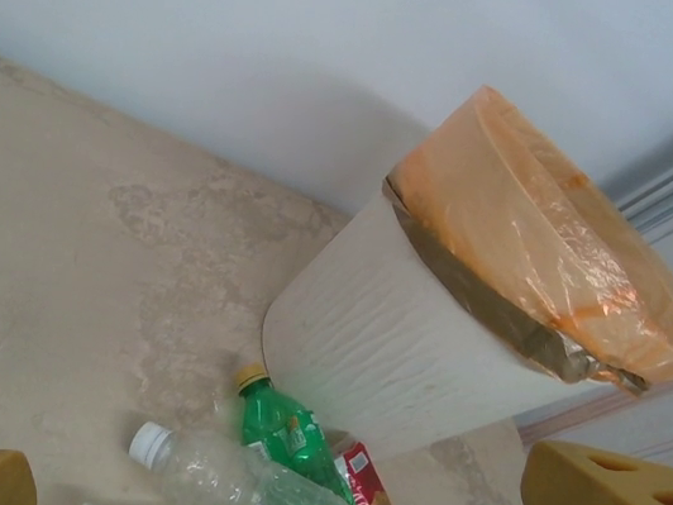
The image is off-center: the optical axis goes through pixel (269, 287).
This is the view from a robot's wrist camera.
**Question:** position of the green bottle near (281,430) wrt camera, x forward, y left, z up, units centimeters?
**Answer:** [41.7, -1.0, -12.1]

